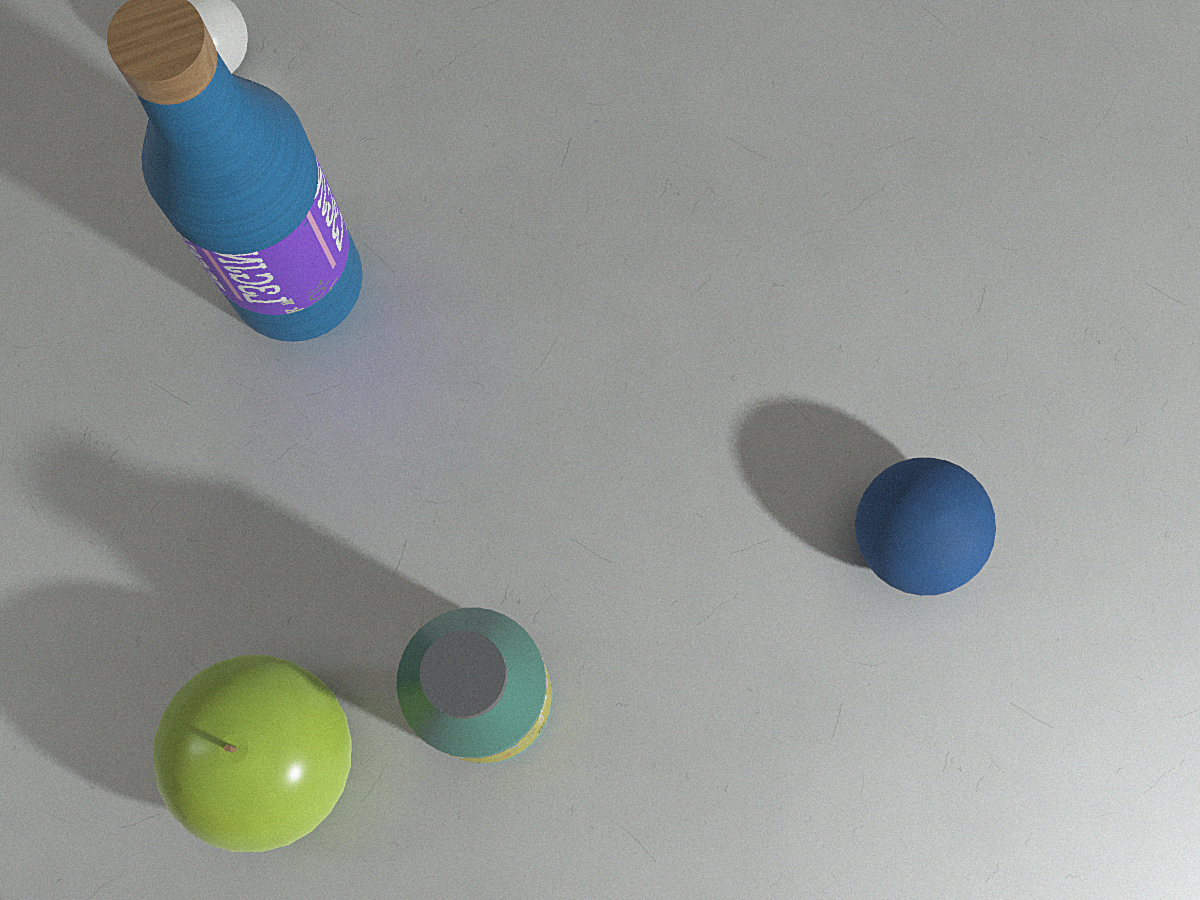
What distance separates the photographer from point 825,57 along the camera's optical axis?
754mm

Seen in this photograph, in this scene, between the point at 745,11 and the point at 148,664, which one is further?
the point at 745,11

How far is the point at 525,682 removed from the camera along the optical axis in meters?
0.601

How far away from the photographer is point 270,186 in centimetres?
58.3

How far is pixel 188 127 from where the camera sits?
1.763ft

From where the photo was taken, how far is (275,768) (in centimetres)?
61.9

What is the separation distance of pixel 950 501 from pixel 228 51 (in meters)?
0.366

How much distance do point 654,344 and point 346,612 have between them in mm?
176

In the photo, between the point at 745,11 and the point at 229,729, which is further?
the point at 745,11

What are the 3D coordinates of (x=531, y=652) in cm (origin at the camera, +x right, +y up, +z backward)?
(-2.5, -7.5, -60.9)

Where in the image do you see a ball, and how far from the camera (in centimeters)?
(925, 526), 65.0 centimeters

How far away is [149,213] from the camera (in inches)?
29.09

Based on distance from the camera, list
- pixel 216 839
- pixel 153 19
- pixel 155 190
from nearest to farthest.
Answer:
1. pixel 153 19
2. pixel 155 190
3. pixel 216 839

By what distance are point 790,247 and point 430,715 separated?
0.274 metres

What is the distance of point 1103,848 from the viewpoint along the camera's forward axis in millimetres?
677

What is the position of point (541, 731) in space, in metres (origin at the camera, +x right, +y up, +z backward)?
(-0.024, -0.116, -0.680)

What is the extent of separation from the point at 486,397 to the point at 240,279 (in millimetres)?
127

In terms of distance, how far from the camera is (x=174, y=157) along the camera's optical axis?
22.06 inches
